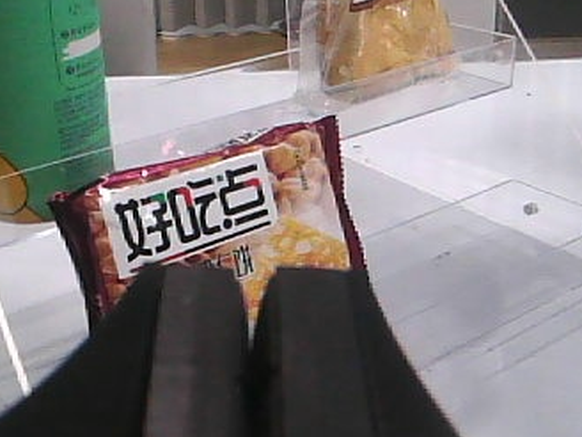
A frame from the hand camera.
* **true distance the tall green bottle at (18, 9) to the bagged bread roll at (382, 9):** 216 mm
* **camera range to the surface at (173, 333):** 98 mm
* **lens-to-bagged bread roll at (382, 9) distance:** 481 mm
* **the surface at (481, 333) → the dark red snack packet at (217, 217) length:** 180 mm
